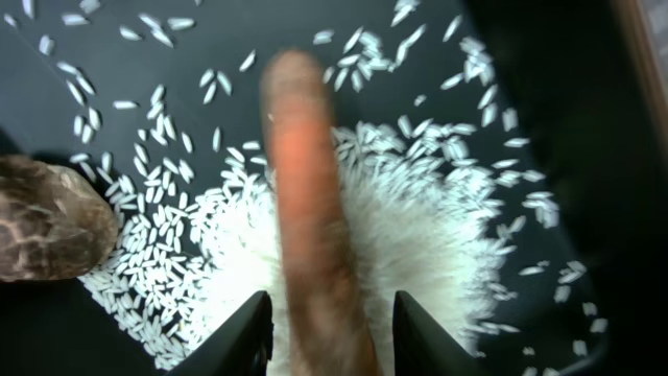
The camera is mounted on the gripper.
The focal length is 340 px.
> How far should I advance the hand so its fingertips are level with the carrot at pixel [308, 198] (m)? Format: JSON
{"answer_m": 0.020}
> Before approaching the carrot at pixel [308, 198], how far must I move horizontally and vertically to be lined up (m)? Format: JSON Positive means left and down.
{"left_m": 0.007, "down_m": -0.025}
